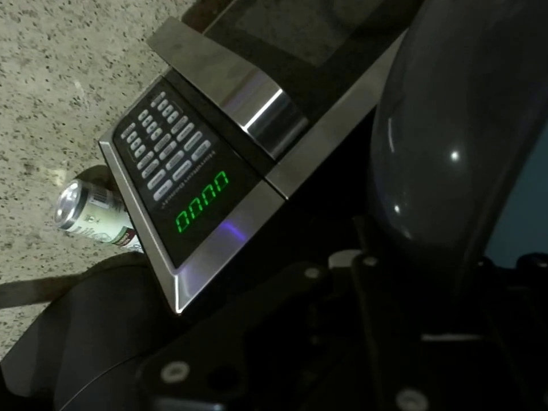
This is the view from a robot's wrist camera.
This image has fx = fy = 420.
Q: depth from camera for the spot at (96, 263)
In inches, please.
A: It's 20.4 in away.
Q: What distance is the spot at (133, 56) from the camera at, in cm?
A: I'd say 42.6 cm.
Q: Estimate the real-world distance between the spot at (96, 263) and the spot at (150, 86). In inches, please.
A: Looks like 9.2 in.
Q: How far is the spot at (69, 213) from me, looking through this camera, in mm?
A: Close to 422 mm.
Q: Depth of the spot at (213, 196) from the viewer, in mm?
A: 264 mm from the camera.
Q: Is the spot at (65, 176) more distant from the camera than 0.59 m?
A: nope
